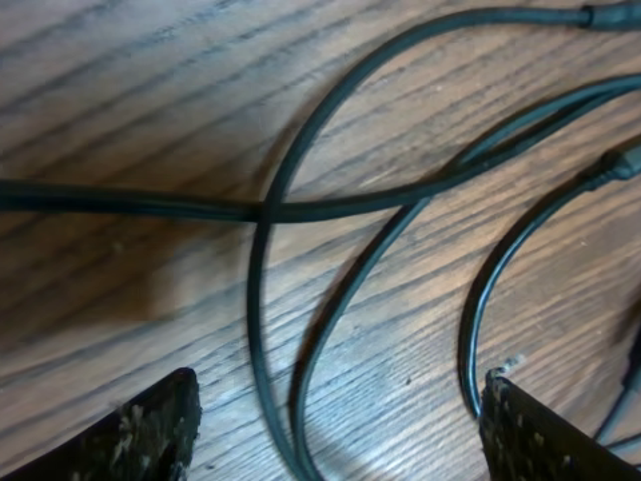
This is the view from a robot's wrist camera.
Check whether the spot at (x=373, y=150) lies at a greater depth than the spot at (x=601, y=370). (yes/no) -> no
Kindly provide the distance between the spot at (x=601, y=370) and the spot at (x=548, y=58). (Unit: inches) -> ~5.1 inches
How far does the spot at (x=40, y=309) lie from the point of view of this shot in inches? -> ~4.1 inches
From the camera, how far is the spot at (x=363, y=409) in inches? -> ~5.5 inches
